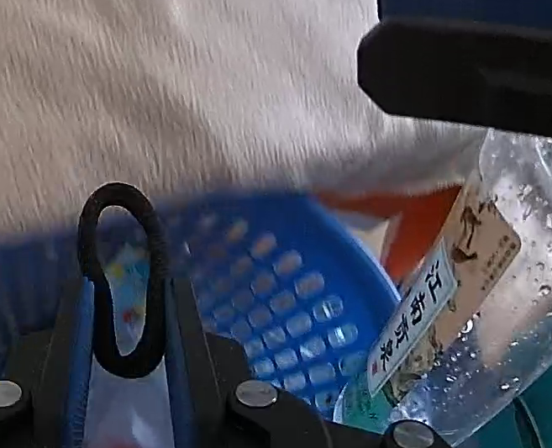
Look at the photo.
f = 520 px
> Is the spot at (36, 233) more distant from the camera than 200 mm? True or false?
False.
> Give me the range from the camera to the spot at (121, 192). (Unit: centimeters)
12.9 cm.
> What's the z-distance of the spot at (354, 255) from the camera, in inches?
10.6 in from the camera.
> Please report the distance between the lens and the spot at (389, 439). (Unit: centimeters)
It's 7.7 cm away.
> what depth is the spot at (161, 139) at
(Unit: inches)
7.0 in or so.
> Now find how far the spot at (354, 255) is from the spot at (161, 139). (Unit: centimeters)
Looks like 13.0 cm.
